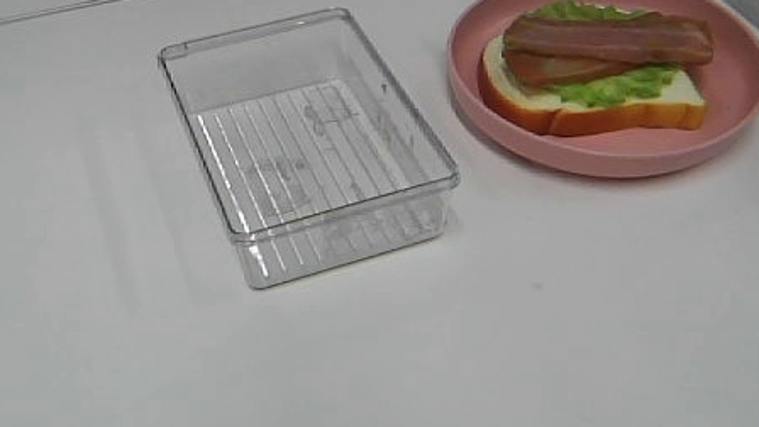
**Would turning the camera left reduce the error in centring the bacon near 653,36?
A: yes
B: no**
B

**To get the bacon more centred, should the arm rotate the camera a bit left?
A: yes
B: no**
B

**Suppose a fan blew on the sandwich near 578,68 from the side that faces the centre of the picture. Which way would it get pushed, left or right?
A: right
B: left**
A

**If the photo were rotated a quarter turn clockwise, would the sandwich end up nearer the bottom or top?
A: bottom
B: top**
A

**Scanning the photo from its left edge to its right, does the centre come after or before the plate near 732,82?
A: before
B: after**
A

